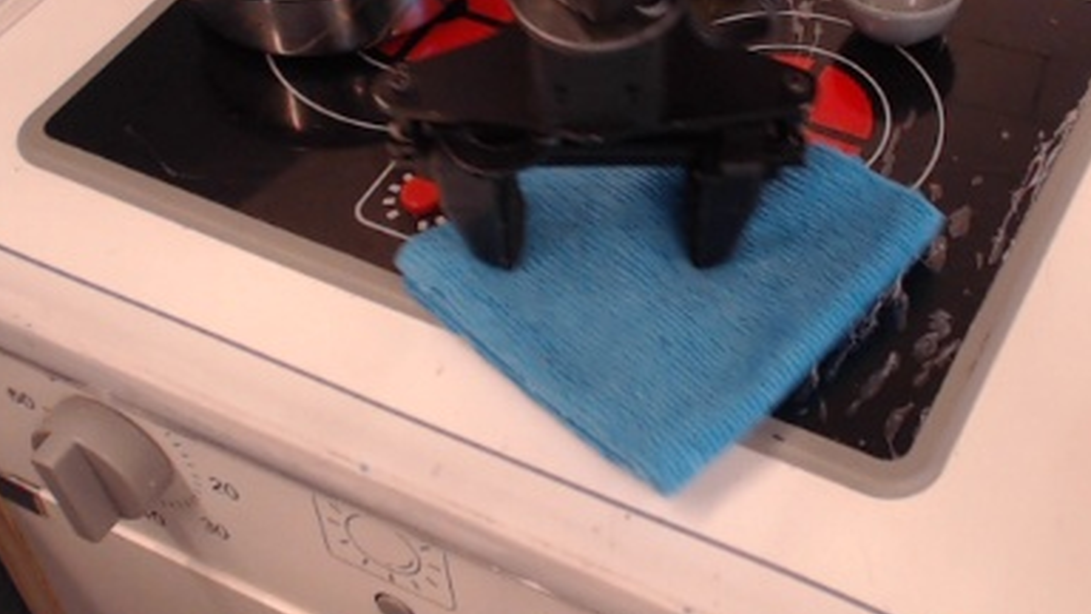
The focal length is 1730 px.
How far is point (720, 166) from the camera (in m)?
0.415
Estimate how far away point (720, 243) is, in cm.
44.3
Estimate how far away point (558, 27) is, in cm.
35.7
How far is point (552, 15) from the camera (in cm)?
35.8
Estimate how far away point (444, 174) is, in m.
0.408
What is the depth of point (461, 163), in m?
0.407
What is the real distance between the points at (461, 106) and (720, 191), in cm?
6.6
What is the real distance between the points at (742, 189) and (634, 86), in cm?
4.8
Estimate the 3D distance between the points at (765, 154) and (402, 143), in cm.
8.7
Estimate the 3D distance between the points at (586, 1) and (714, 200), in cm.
8.6
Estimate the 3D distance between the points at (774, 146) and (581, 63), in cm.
6.4
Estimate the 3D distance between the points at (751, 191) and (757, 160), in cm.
1.0
